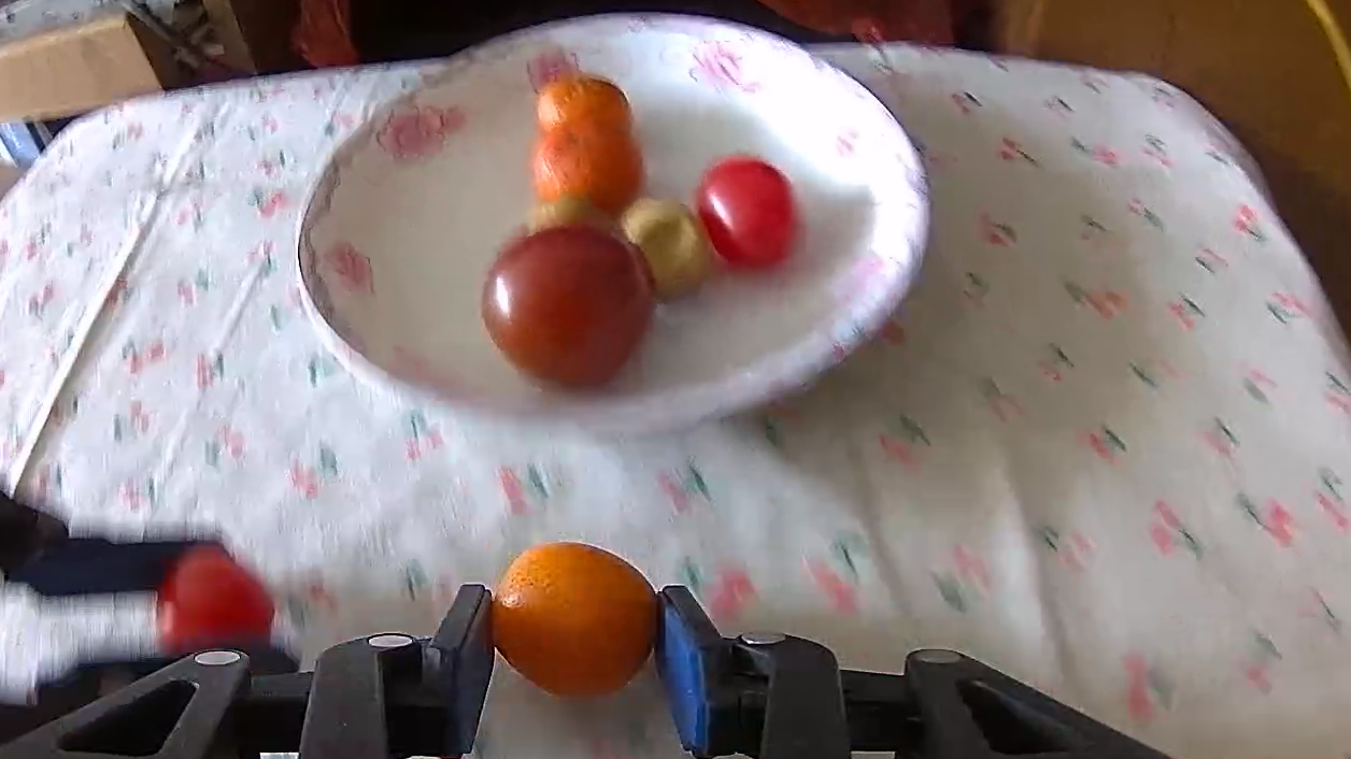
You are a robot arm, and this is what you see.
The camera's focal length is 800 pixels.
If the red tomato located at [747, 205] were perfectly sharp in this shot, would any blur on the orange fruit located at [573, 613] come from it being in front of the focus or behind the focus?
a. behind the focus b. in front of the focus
b.
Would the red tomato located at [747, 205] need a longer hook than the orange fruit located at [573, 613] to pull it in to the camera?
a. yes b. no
a.
